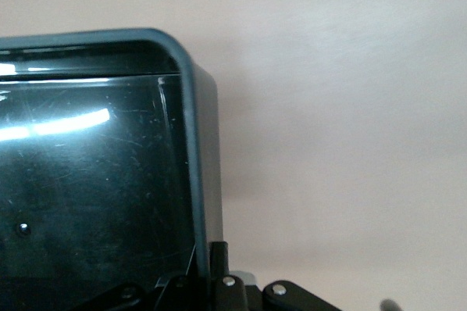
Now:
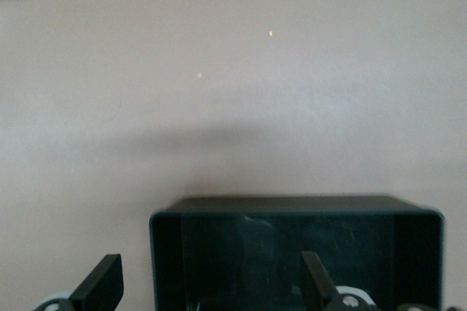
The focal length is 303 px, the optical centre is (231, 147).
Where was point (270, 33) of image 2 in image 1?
out of view
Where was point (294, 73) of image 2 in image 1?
out of view
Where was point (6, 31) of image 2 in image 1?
out of view
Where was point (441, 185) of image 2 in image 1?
out of view
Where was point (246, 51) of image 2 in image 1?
out of view
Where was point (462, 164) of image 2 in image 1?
out of view
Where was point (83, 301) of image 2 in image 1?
on the gripper
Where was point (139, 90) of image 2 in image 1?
out of view
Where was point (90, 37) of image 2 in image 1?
out of view
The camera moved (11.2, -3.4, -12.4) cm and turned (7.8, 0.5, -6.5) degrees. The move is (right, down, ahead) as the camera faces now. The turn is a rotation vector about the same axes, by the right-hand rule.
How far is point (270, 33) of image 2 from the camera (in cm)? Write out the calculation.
Same point in image 1: out of view, so can't triangulate
Estimated depth ≈ 41.3 cm
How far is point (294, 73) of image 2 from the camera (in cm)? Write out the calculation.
Same point in image 1: out of view, so can't triangulate
Estimated depth ≈ 41.4 cm
